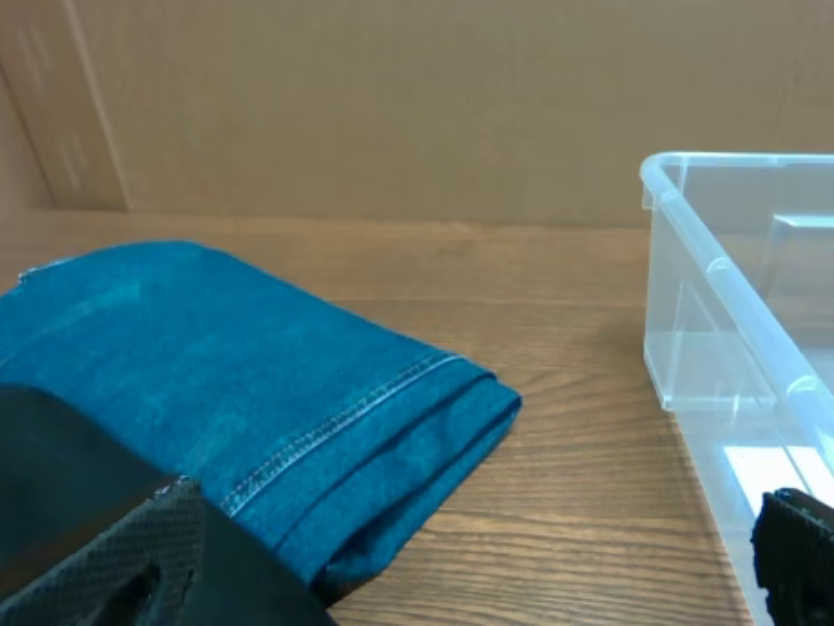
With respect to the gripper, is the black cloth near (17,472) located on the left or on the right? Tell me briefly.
From what I can see, left.
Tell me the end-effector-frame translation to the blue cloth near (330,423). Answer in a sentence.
Move 7.5 cm left, 10.8 cm down and 16.0 cm forward.
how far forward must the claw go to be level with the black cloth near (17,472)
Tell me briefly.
Estimated 10.7 cm.
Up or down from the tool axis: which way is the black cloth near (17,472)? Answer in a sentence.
Go down.
